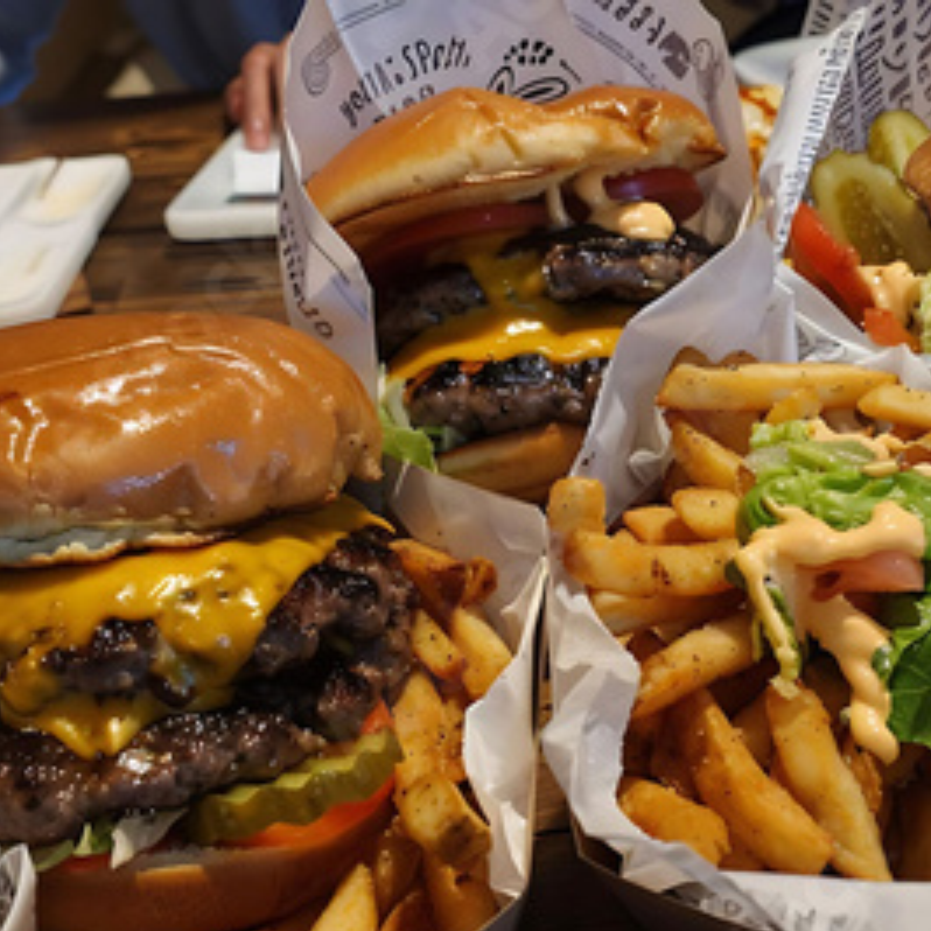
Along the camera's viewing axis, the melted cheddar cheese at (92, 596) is 30.7 centimetres out.
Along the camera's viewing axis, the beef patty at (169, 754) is 30.6 centimetres out.
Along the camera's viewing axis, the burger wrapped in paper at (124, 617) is 30.5 centimetres out.
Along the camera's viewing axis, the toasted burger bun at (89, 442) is 31.2 centimetres out.
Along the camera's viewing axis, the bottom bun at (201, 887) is 31.2 centimetres out.
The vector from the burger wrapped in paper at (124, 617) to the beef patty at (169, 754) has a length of 2.7 centimetres.
